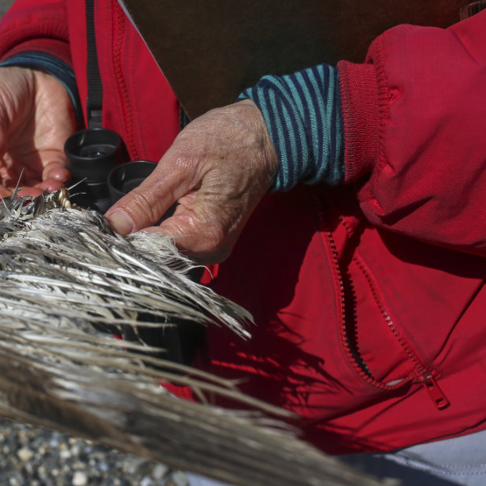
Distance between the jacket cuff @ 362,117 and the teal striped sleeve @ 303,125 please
Approximately 3.5 cm.
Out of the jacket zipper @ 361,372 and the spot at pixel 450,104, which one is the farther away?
The jacket zipper @ 361,372.
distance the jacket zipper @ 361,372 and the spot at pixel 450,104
Approximately 18.7 cm.
